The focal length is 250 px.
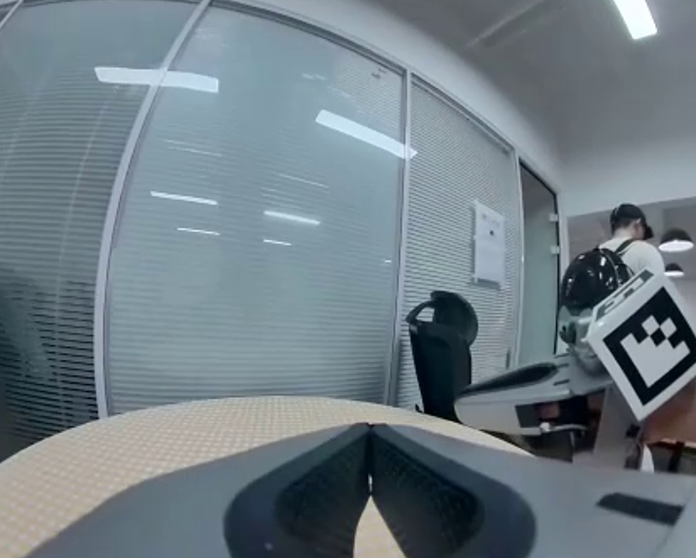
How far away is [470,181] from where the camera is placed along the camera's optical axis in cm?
139.2

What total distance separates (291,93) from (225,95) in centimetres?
26.5

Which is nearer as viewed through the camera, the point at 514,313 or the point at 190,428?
the point at 190,428

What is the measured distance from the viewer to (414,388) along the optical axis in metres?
1.11

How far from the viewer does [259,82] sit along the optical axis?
87.7 centimetres

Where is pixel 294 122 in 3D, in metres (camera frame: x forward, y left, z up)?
(0.937, 0.213, 0.624)

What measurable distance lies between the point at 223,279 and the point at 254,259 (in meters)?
0.12

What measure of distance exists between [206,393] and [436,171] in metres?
1.43

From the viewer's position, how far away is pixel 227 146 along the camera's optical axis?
2.690 feet

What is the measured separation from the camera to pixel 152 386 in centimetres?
66.3

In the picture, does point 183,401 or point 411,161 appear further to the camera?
point 411,161

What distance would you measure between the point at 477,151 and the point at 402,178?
0.74m

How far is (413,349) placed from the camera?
1.01 m

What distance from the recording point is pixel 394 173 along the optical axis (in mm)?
1138

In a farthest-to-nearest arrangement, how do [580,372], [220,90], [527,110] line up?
1. [527,110]
2. [220,90]
3. [580,372]

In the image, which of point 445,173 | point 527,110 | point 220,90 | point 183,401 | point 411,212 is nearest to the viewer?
point 183,401

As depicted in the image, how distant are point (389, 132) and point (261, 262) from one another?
86.3 centimetres

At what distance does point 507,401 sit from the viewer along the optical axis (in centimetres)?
15.7

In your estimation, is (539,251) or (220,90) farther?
(539,251)

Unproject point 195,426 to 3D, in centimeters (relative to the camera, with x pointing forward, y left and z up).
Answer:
(47.4, 34.9, -32.6)

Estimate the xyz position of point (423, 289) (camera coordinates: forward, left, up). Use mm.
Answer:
(1163, -352, -49)

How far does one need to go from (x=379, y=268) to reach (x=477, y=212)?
0.78 m

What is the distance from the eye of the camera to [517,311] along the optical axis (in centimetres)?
156.0
